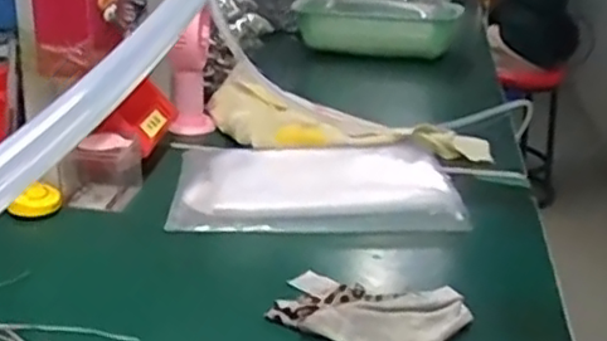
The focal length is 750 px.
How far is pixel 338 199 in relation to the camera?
26.74 inches

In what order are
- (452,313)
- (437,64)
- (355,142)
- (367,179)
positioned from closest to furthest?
(452,313) → (367,179) → (355,142) → (437,64)

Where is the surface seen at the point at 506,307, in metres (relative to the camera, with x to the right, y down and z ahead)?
(0.165, 0.111, 0.605)

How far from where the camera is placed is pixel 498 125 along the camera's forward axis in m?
0.970

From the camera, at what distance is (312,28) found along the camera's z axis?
4.235 feet

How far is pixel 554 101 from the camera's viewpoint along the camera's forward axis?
8.243ft

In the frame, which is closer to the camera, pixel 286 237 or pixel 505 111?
pixel 286 237

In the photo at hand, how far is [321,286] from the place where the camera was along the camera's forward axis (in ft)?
1.826

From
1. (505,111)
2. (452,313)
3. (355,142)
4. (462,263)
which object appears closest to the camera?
(452,313)

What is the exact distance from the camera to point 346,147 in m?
0.776

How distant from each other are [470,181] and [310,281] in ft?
0.787

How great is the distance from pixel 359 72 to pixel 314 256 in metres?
0.727

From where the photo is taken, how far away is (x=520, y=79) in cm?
231.6

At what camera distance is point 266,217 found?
0.657 meters

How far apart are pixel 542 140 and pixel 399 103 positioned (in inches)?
53.41

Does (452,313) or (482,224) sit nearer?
(452,313)

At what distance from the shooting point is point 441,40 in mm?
1255

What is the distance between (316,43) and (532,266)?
2.475ft

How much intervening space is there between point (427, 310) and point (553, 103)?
2164 millimetres

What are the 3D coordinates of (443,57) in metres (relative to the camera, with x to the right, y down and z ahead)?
(0.248, -0.200, 1.308)

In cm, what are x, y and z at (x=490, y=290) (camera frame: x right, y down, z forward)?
(15.5, 9.9, 62.0)

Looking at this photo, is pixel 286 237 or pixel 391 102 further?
pixel 391 102

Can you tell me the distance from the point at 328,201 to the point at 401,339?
205 mm
